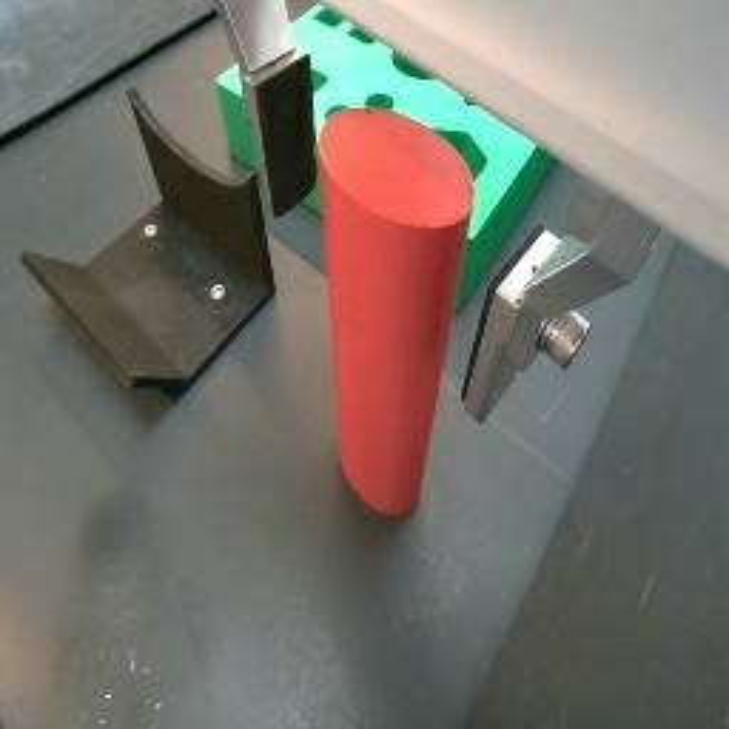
Measured in 3D, the distance from pixel column 357, row 246 to pixel column 69, row 380 is 9.4 inches.
Relative to the camera, pixel column 676, row 254 sits at a depth of 12.3 inches.
The real-world distance between pixel column 260, row 502 and pixel column 553, row 46 is approximately 8.5 inches.
